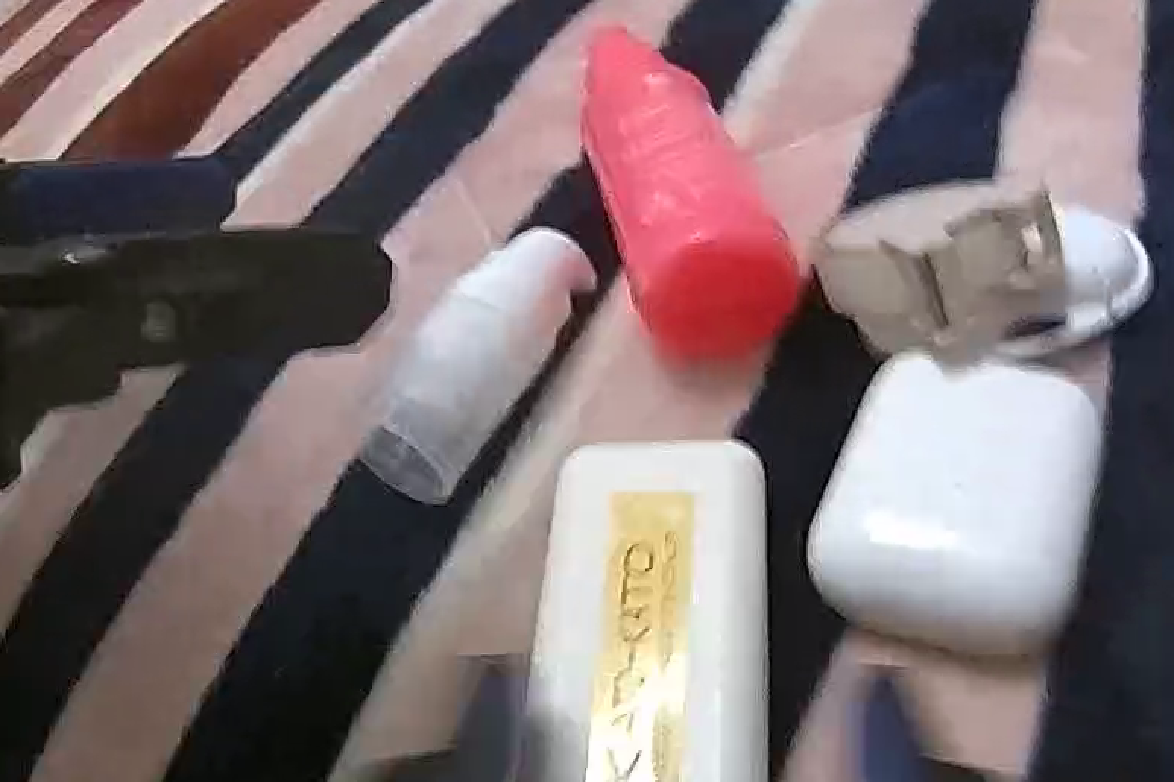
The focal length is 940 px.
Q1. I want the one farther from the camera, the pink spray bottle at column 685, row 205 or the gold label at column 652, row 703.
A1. The pink spray bottle.

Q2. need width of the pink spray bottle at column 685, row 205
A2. About 3.2 centimetres.

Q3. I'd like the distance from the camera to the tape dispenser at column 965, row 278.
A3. About 15.2 centimetres.

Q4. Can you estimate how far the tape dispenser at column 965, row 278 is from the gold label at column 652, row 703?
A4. About 8.7 centimetres.

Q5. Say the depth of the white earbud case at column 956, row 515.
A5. About 13.7 centimetres.

